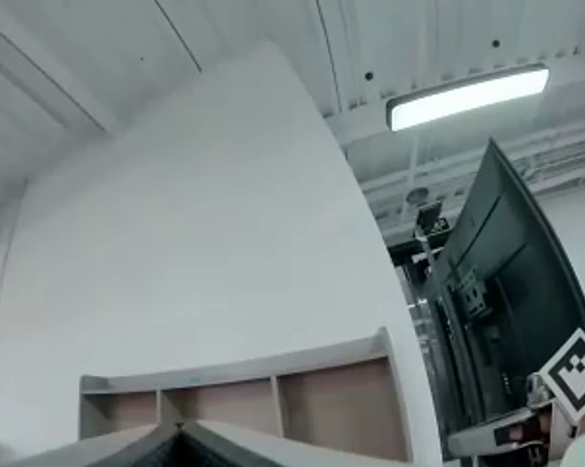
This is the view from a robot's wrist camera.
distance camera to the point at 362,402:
68.2 cm
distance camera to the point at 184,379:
66.0 cm
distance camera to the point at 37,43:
90.0 cm
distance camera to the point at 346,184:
100.5 cm
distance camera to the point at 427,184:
284.7 cm
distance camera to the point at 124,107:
155.4 cm
